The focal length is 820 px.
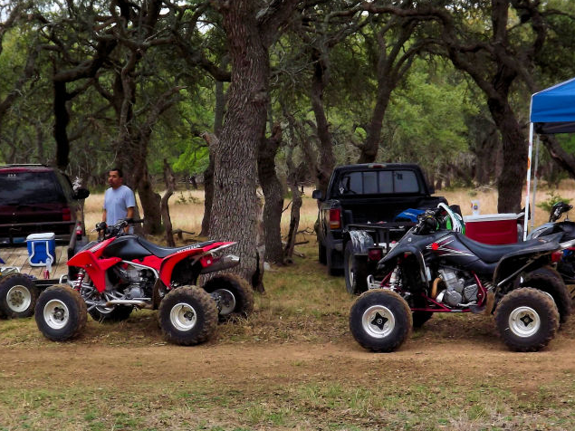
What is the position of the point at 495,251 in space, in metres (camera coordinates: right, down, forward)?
(2.20, 0.38, 8.63)

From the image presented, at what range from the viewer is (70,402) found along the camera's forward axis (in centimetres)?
663

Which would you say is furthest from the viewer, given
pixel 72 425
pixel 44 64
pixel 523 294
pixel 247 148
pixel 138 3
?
pixel 44 64

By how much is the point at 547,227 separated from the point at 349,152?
26539 mm

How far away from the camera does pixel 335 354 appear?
835cm

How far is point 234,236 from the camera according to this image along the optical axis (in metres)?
11.1

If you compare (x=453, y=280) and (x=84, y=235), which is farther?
(x=84, y=235)

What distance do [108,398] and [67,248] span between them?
5048mm

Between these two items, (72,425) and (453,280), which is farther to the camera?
(453,280)

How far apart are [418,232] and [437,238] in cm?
29

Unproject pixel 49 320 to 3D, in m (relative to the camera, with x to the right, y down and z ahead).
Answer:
(-2.65, 1.16, 9.12)

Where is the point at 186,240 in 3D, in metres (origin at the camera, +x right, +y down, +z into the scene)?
(-2.63, 0.64, 21.18)

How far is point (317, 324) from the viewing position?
9.97m

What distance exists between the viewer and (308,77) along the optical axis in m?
18.9

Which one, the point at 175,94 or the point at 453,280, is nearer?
the point at 453,280

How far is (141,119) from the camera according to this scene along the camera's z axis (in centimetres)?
2228

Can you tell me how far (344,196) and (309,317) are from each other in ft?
14.5

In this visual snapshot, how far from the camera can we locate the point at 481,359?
7839 mm

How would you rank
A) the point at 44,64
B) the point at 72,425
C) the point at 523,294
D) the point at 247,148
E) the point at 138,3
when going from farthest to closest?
the point at 44,64 > the point at 138,3 > the point at 247,148 > the point at 523,294 > the point at 72,425

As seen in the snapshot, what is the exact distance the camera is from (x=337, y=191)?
47.3ft

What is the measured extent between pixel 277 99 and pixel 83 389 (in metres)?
14.9

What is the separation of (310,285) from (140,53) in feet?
19.0

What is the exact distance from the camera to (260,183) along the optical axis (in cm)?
1673
